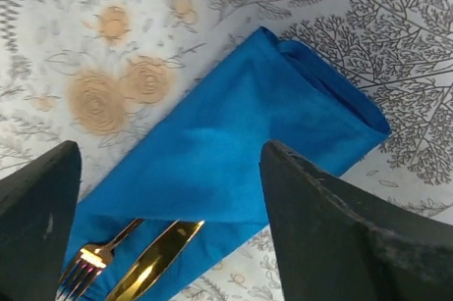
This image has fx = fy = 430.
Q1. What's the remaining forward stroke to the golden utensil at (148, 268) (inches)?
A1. 0.5 in

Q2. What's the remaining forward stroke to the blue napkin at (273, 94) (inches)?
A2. 1.9 in

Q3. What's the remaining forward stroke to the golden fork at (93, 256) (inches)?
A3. 1.0 in

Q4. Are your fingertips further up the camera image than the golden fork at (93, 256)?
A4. yes

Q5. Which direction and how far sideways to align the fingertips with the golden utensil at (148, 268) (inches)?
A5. 0.6 in left

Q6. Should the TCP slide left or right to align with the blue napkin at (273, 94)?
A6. right

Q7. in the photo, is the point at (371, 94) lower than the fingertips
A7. no

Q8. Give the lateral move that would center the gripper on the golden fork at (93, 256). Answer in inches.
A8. 2.2 in left

